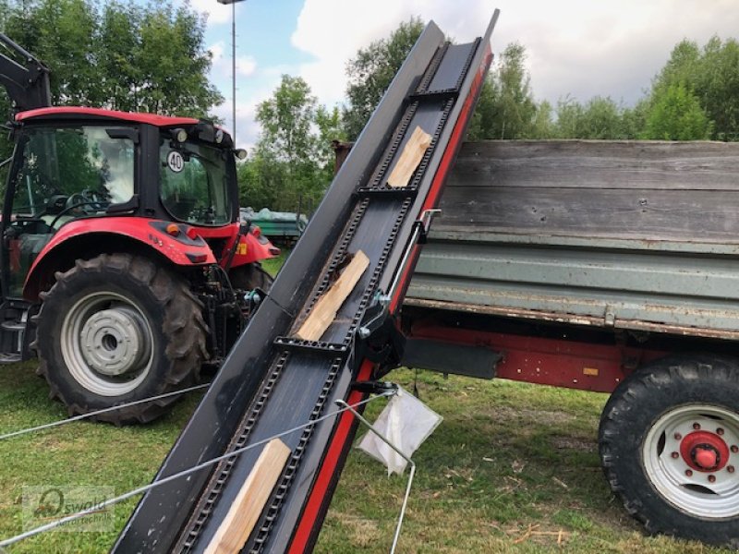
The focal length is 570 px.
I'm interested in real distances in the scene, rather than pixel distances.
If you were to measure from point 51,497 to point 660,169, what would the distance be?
3557 mm

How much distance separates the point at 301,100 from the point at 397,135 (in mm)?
27549

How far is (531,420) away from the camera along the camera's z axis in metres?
4.67

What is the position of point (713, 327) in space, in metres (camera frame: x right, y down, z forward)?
(1.61, 0.24, 2.66)

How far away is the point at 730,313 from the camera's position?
2650 mm

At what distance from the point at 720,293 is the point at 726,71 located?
84.1ft

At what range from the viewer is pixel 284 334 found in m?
2.44

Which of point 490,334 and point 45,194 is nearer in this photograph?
point 490,334

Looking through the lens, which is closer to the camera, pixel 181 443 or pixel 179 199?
pixel 181 443

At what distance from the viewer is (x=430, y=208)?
2729mm

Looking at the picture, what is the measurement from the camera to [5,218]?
4.57 m

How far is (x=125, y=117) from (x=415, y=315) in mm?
2647

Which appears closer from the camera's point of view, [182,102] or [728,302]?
[728,302]

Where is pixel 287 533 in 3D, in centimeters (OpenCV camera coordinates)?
(-25, 78, 172)

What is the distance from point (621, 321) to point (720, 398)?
557 millimetres

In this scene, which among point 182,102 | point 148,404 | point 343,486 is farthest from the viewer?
point 182,102

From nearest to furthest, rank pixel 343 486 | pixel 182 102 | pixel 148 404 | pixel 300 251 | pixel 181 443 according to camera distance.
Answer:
pixel 181 443, pixel 300 251, pixel 343 486, pixel 148 404, pixel 182 102

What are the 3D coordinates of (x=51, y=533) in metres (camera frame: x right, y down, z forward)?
(-1.45, 1.17, 2.58)

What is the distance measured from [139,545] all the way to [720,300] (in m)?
2.66

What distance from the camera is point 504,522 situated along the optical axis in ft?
9.70

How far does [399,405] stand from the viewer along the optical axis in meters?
2.35

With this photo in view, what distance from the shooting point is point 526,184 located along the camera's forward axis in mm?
3158

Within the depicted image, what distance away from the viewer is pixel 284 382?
2.25 m
